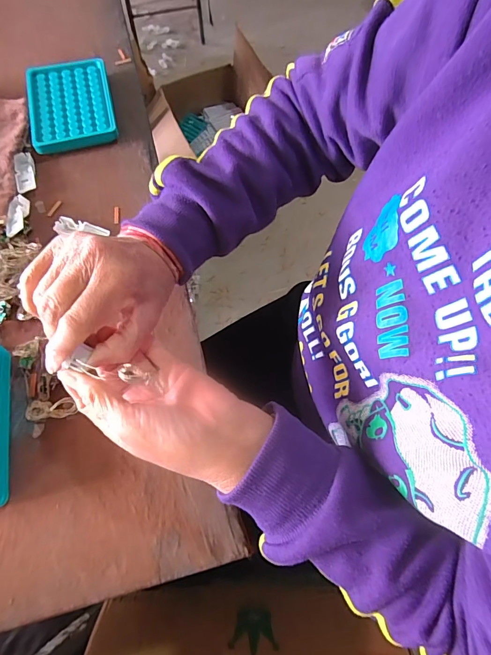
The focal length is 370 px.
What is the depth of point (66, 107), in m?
0.443
